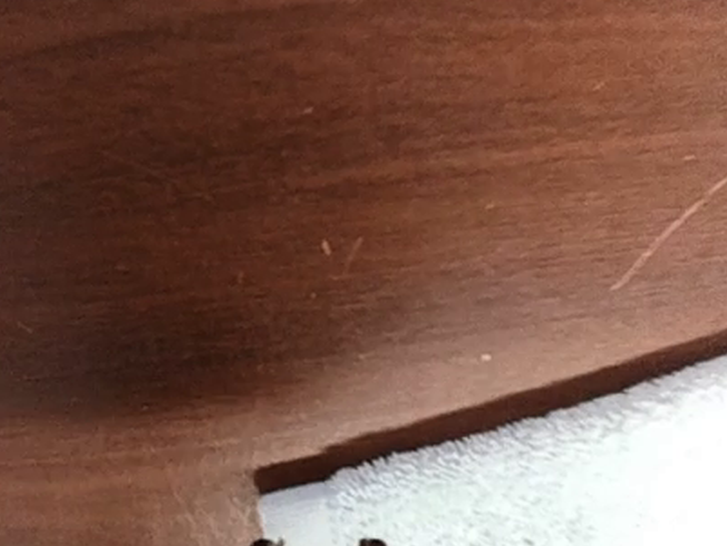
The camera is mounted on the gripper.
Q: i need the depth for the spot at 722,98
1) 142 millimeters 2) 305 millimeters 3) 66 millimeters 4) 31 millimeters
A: 1
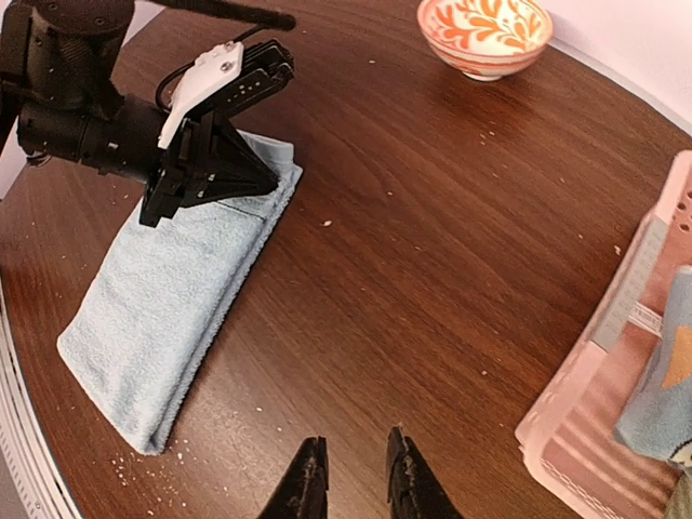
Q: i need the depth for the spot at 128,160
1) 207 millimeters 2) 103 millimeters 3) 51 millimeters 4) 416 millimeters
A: 1
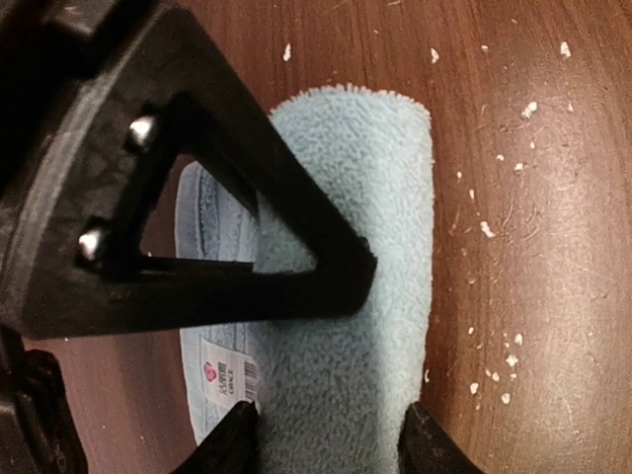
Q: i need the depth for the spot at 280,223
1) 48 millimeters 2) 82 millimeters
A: 2
